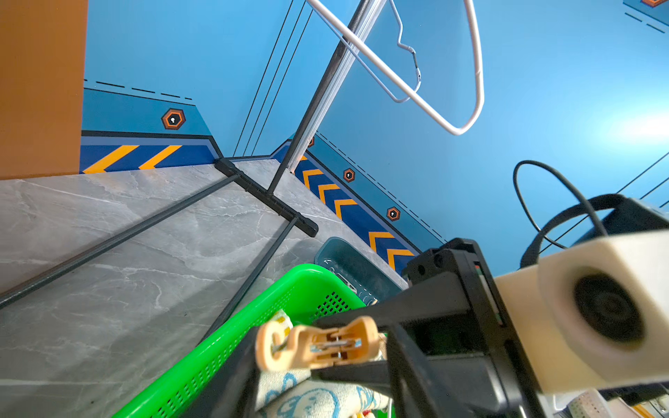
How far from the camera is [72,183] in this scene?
0.375 m

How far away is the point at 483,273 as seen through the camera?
0.464 ft

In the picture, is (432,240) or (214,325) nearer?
(214,325)

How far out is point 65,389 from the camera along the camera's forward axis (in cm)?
22.5

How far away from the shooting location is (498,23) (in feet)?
1.902

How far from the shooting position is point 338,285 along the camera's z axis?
39.7 cm

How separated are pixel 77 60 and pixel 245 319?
15.18 inches

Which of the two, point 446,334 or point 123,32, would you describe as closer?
point 446,334

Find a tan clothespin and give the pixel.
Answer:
(317, 343)

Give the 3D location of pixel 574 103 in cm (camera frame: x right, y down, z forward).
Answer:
(57.6, -22.2, 54.7)

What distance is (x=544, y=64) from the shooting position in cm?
55.7

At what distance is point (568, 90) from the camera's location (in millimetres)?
547

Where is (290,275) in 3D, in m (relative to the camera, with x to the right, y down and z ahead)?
(-0.056, 0.098, 0.351)

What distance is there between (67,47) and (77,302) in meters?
0.297

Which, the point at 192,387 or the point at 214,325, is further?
the point at 214,325

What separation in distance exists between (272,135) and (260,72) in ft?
0.713

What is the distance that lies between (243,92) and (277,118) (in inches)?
6.88

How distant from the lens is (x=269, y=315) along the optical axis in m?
0.325
